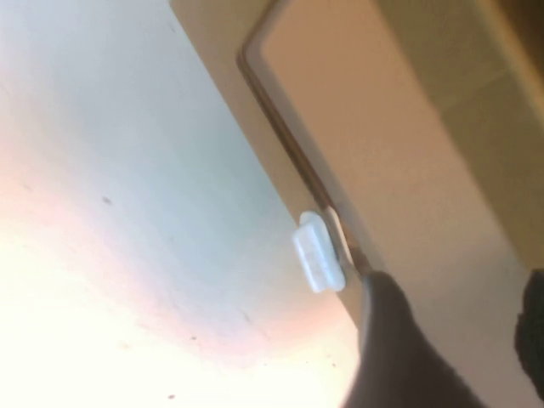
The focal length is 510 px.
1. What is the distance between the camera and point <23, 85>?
approximately 32.7 cm
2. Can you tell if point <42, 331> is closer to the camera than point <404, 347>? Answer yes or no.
no
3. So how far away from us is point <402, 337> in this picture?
approximately 8.4 cm
